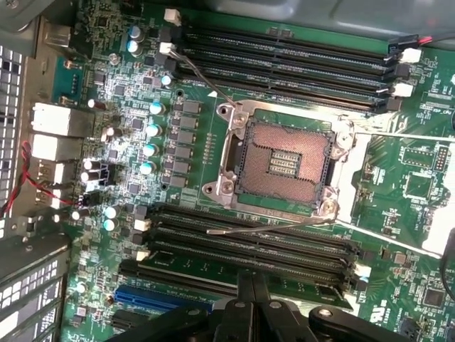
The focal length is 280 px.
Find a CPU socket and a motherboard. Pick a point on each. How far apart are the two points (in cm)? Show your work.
CPU socket: pixel (303, 167), depth ≈ 19.2 cm
Motherboard: pixel (318, 130), depth ≈ 19.0 cm
Difference across the image ≈ 2.7 cm
Depth difference = 19.2 - 19.0 = 0.2 cm
Distance = √(difference across the image² + depth difference²) = √(2.7² + 0.2²) = 2.7 cm
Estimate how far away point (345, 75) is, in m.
0.183
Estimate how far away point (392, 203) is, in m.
0.191
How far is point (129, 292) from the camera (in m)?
0.203
